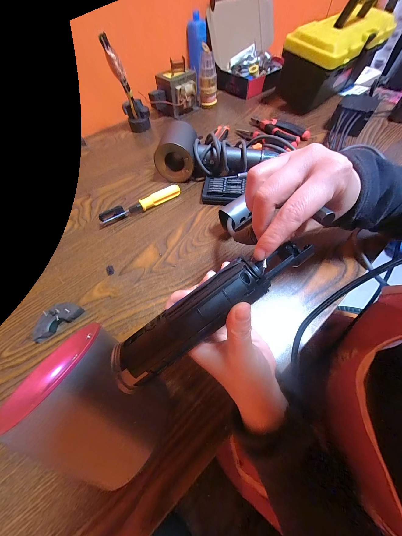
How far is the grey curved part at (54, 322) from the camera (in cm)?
24.3
